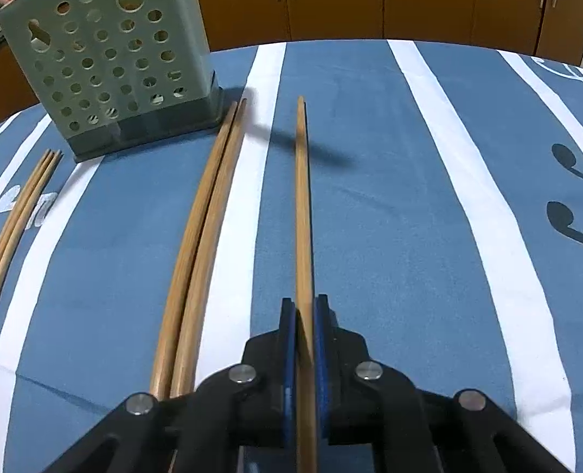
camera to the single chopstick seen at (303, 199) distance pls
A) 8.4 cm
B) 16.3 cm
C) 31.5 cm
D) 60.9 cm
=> B
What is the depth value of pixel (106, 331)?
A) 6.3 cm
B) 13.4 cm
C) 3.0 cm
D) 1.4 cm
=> B
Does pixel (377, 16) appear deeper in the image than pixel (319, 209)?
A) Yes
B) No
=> A
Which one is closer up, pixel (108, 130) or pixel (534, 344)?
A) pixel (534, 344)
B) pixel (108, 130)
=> A
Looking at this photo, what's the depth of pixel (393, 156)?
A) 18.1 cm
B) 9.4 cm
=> A
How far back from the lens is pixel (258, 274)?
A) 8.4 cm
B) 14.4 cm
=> B
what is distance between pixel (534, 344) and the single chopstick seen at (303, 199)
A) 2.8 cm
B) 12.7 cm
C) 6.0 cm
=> B
